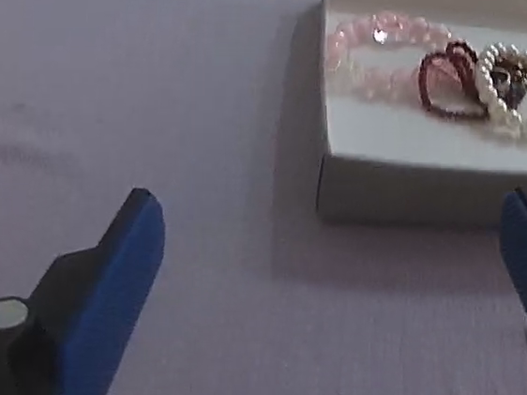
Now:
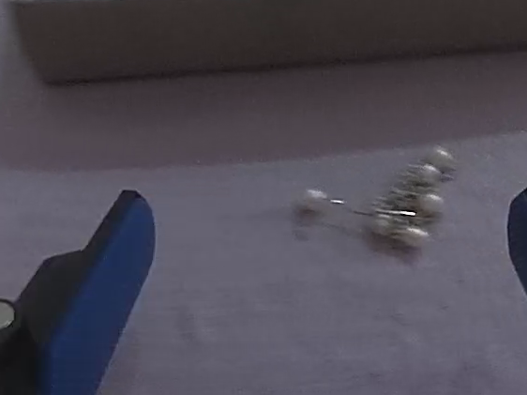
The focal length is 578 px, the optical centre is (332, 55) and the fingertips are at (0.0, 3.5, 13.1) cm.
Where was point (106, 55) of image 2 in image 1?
[384, 205]
